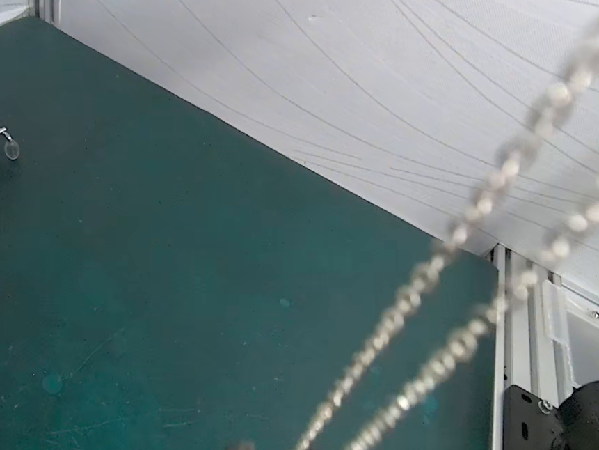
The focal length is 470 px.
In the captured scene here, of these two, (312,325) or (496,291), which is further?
(496,291)

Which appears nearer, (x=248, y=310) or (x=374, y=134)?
(x=248, y=310)

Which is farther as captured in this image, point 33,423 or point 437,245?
point 437,245

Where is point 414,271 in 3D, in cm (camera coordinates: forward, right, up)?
(55.2, 13.2, -4.9)

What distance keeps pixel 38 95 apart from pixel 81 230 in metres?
0.21

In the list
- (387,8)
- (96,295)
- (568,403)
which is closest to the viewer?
(568,403)

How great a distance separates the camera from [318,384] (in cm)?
41.3

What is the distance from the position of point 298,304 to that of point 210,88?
0.34m

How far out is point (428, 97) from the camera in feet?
1.82

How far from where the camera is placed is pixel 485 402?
18.16 inches

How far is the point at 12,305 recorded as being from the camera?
0.36 m

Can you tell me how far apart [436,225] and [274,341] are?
11.93 inches

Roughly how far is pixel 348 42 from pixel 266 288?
29.0 centimetres

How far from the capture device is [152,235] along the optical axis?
1.498ft

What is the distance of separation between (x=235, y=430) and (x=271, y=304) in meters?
0.12

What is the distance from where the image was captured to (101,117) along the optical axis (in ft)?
1.79

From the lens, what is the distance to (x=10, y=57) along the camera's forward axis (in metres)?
0.56

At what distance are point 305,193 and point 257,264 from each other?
13.4cm

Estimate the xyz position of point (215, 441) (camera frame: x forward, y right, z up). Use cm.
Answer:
(35.3, -6.4, -15.1)

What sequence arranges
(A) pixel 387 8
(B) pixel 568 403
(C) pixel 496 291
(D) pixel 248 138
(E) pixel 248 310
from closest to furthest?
(B) pixel 568 403 → (E) pixel 248 310 → (A) pixel 387 8 → (C) pixel 496 291 → (D) pixel 248 138

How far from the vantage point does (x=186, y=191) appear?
1.685 feet

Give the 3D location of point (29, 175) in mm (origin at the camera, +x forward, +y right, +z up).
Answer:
(455, -272, 47)

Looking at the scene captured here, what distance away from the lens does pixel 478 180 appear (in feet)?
1.94
